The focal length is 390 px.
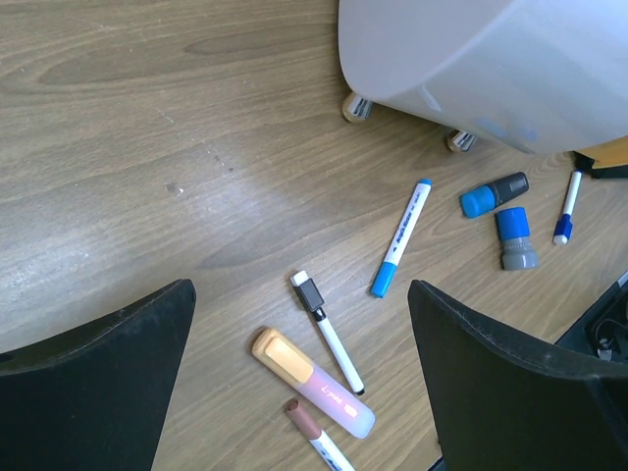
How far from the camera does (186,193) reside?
26.7 cm

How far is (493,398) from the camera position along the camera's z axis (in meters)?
0.081

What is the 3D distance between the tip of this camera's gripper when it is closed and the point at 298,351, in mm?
142

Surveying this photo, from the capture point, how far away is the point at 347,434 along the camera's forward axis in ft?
1.001

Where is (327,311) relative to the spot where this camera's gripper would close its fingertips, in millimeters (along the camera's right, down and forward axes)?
(15, 38, 159)

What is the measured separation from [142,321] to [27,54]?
224mm

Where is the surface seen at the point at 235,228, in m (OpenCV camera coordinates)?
(-0.059, -0.009, 0.280)

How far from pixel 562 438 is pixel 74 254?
25.4cm

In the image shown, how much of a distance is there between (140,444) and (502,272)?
0.397m

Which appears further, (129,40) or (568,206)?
(568,206)

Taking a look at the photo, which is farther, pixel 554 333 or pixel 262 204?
pixel 554 333

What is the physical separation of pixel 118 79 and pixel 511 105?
0.859 feet

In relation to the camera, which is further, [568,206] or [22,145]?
[568,206]

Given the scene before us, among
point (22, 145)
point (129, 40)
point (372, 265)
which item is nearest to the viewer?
point (22, 145)

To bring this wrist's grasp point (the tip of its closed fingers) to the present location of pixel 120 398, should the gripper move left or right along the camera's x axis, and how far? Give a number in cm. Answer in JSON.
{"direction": "left", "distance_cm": 4.2}

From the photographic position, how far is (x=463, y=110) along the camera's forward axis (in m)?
0.268

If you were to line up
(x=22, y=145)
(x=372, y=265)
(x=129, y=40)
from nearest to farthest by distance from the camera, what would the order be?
(x=22, y=145)
(x=129, y=40)
(x=372, y=265)

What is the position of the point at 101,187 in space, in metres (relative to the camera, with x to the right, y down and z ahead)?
(-0.137, -0.033, 0.243)

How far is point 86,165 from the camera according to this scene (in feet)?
0.788

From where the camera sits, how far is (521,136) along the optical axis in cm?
29.1

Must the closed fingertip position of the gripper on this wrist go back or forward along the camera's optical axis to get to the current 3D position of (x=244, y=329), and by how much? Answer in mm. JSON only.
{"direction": "forward", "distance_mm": 127}

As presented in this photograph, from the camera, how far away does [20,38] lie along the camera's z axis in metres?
0.231

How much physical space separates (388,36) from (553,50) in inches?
3.98

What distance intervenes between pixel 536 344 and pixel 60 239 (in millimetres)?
251

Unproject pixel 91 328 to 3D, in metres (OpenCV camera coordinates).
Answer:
(-0.056, 0.022, 0.095)

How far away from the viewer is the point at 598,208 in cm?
51.8

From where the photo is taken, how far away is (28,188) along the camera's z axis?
0.225 metres
